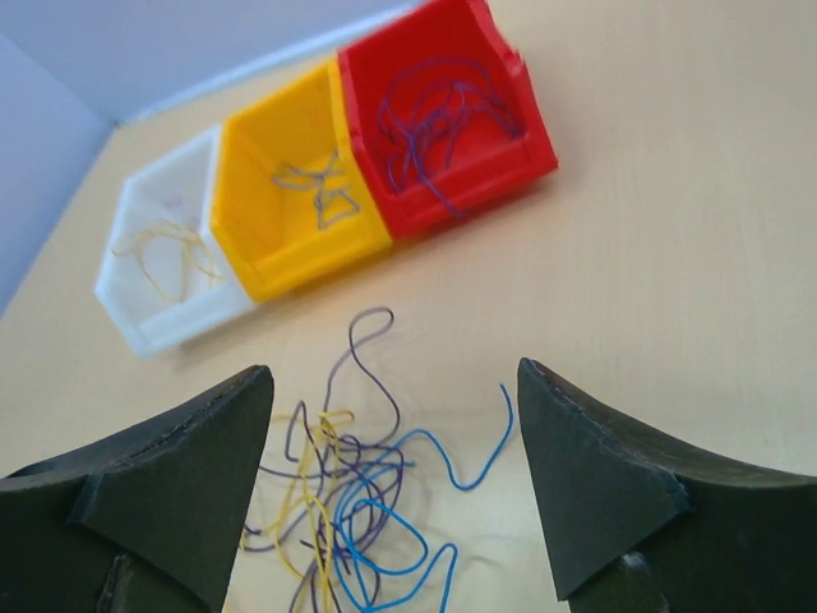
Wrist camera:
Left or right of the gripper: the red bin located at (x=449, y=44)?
Right.
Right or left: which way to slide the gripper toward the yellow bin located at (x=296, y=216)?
Left.
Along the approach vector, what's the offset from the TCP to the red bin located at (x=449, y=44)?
Roughly 35.1 centimetres.
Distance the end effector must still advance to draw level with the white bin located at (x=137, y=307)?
Roughly 19.2 centimetres.
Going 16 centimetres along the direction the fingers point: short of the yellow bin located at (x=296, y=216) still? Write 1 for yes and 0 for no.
1
